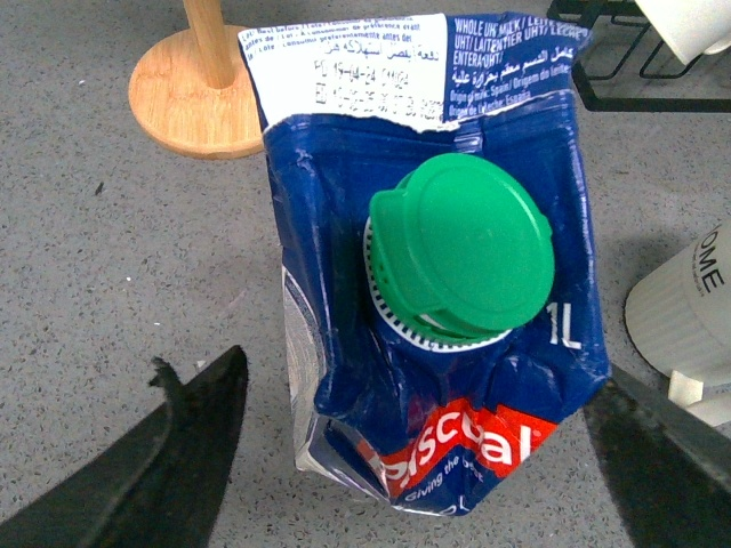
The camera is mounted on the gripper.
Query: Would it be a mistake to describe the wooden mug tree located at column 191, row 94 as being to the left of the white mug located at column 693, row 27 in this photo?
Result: no
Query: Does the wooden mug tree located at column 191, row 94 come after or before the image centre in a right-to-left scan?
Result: after
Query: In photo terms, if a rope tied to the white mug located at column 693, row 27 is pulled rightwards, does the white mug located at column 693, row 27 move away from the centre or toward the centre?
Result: away from the centre
